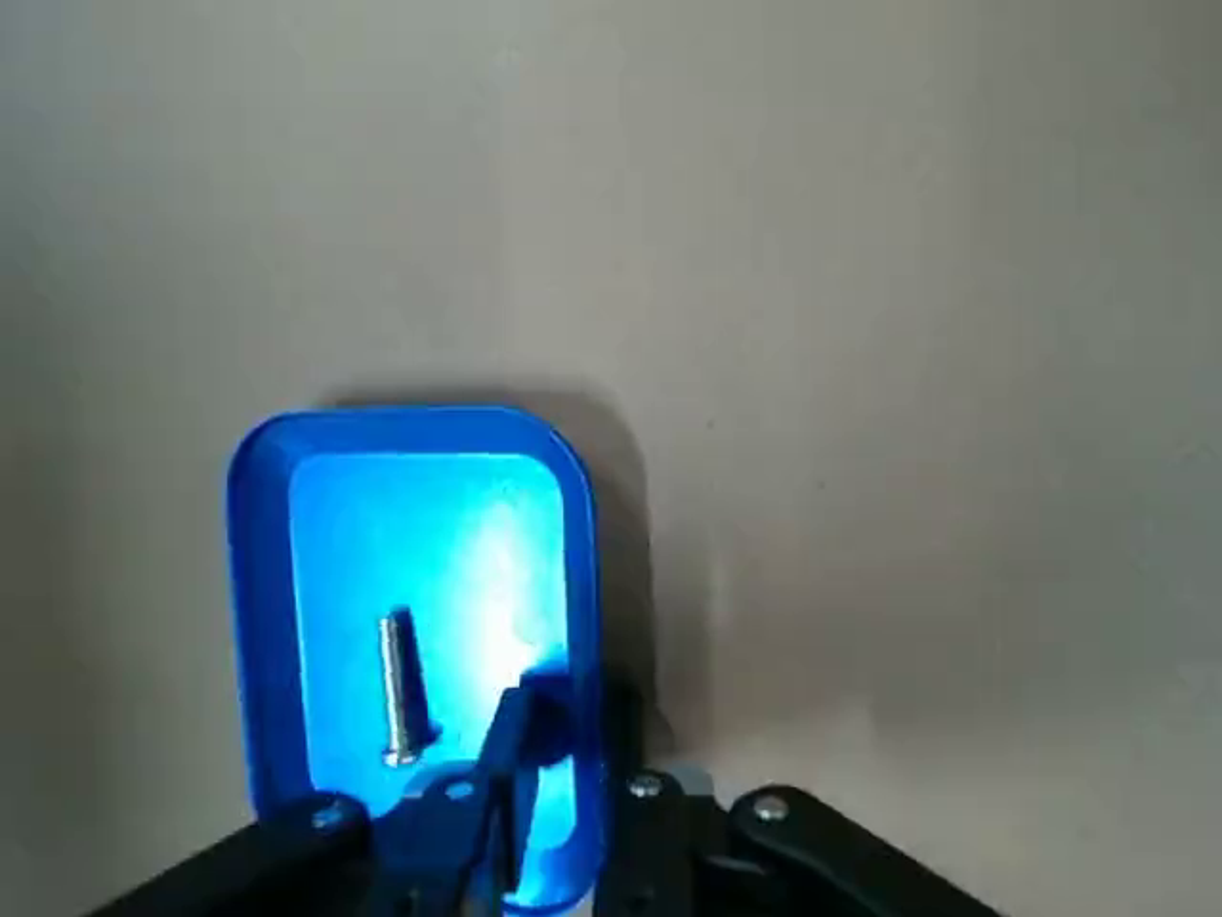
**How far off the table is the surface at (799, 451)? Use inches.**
0.0 inches

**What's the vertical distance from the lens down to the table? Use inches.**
5.6 inches

